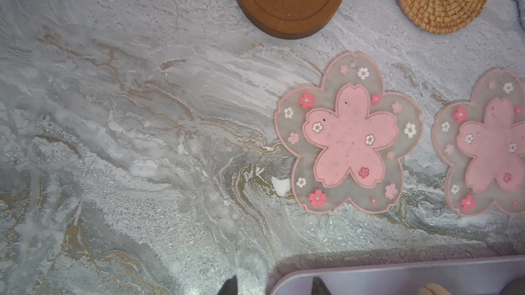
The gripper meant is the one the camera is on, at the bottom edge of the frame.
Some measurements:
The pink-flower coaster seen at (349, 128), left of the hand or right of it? right
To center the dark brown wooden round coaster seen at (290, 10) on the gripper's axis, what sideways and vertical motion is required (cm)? right: 1.8, up: 12.1
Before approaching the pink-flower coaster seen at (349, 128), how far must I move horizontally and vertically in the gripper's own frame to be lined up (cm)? right: 7.9, up: 2.4
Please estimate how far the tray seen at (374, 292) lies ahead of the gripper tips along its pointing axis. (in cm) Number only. 8.5
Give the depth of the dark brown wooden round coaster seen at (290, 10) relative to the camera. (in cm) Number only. 19.5
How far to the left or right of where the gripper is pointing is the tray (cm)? right: 10.9
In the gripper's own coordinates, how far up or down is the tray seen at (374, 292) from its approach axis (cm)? down: 12.7
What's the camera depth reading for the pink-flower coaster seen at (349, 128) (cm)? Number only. 21.6
